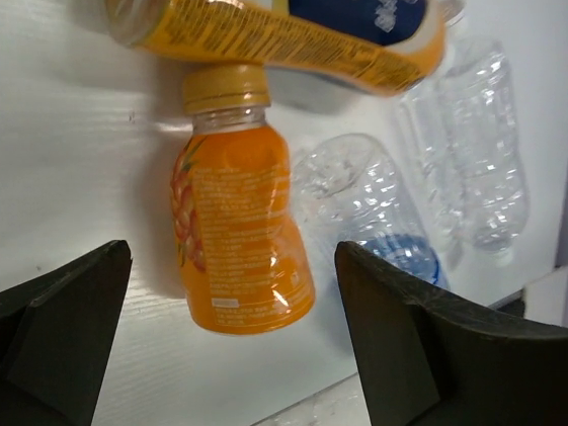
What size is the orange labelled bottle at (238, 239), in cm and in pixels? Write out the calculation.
Real span ≈ 11.2 cm
Endpoints: (206, 68), (257, 333)
Apparent span = sqrt((257 - 206)^2 + (333 - 68)^2) = 270 px
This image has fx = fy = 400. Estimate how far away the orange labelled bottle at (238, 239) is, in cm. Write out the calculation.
Distance = focal length * real span / apparent span = 400 * 11.2 / 270 = 16.6 cm
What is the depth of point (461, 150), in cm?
37.1
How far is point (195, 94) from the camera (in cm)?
16.8
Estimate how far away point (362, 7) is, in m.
0.175
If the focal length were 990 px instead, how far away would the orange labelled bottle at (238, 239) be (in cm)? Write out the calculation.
Distance = focal length * real span / apparent span = 990 * 11.2 / 270 = 41.1 cm
